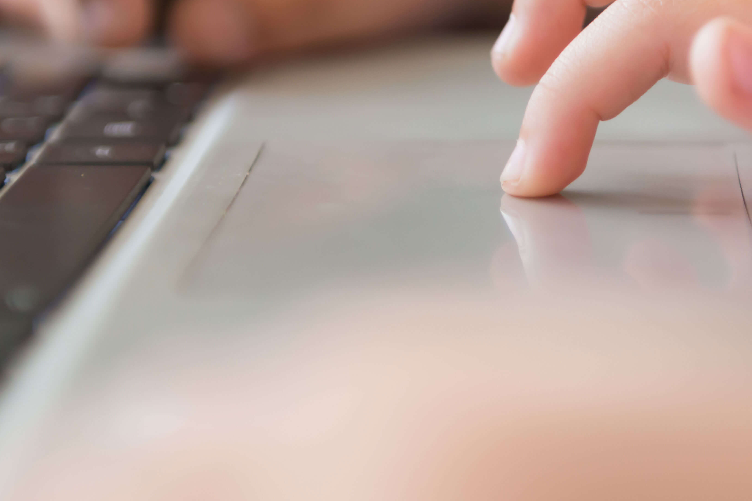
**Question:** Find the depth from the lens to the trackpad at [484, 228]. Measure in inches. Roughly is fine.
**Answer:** 6 in.

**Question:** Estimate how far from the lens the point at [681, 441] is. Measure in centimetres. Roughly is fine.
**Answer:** 11 cm.

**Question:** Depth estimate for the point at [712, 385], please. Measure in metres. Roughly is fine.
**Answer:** 0.11 m.

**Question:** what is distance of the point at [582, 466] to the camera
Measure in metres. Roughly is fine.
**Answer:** 0.11 m.

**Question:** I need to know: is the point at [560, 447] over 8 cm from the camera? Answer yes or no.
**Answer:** Yes.

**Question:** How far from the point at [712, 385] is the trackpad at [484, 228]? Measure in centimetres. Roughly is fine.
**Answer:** 3 cm.

